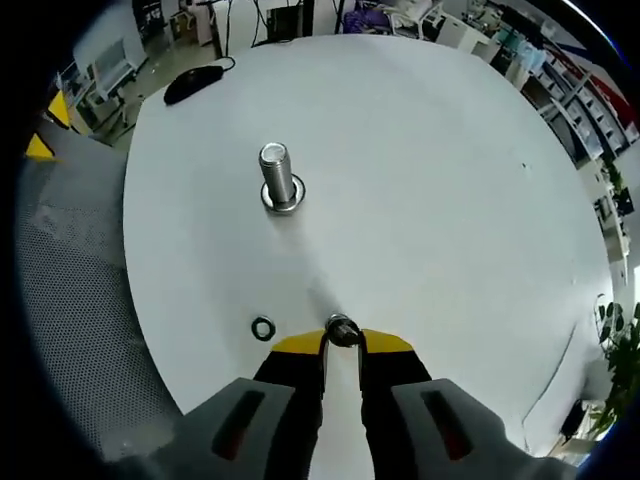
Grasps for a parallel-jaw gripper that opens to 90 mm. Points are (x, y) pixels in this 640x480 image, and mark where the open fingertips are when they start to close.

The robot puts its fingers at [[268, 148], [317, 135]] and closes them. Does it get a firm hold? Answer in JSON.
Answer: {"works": false, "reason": "misses"}

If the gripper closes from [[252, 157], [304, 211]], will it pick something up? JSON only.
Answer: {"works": true}

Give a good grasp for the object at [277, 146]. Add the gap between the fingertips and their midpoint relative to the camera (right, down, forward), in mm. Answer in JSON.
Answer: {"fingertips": [[250, 185], [305, 171]], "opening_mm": 41, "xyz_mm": [-40, -44, 143]}

